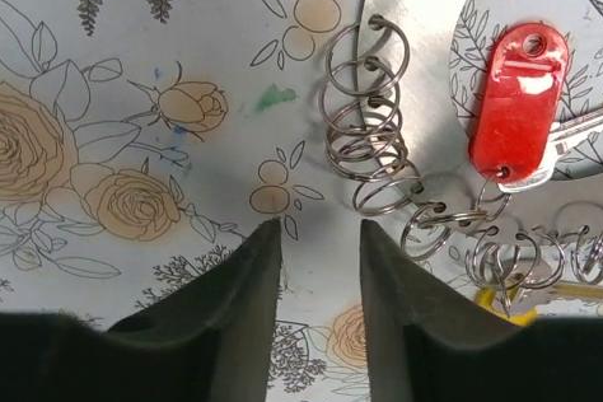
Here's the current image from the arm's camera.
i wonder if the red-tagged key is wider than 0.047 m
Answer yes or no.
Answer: No
